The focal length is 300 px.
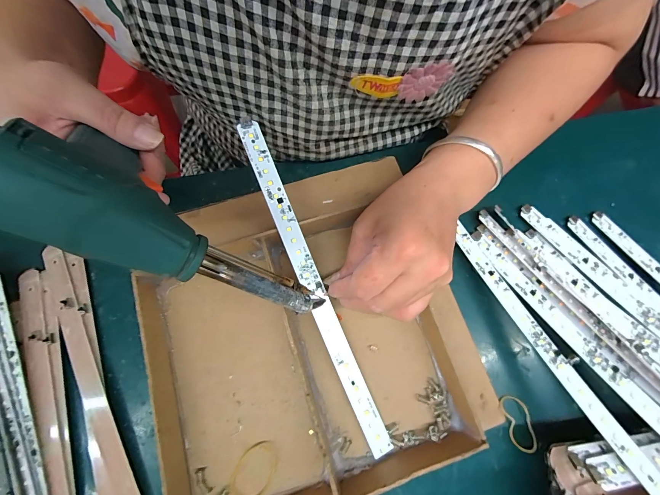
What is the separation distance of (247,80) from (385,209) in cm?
13.5

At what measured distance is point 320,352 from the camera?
25.3 centimetres

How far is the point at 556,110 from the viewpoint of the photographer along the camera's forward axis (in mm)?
241

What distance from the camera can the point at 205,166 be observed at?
423mm

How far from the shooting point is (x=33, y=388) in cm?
22.8

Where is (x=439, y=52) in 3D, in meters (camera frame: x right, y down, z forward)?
(0.071, -0.126, 0.191)

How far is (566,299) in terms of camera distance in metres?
0.25

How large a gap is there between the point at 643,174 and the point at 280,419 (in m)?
0.42

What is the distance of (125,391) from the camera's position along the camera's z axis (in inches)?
9.53

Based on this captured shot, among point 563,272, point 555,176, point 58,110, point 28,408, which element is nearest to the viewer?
point 58,110

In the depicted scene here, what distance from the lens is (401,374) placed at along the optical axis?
0.821 feet

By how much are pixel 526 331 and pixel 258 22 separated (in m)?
0.29

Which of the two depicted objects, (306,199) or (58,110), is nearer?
(58,110)

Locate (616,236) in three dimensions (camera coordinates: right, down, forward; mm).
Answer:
(275, -10, 285)

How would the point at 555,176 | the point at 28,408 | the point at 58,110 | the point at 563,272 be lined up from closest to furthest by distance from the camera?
1. the point at 58,110
2. the point at 28,408
3. the point at 563,272
4. the point at 555,176

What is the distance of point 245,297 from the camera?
26.5cm

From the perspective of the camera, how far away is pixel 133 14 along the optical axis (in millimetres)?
188

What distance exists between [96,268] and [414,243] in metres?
0.28

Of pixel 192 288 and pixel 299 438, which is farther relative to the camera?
pixel 192 288

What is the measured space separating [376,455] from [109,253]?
0.23 m

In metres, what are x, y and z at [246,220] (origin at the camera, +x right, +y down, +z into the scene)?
(-0.079, -0.026, 0.280)

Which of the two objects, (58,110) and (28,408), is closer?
(58,110)

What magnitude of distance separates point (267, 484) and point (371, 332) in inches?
5.46
